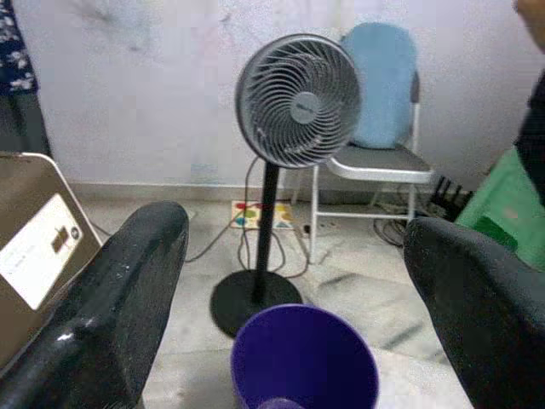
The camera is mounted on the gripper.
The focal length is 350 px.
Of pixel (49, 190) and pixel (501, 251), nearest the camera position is pixel (501, 251).
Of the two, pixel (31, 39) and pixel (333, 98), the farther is pixel (31, 39).
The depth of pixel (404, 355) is 994 millimeters.
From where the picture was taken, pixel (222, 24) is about 1199 millimeters away.
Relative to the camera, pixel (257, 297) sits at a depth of 1032 millimeters.
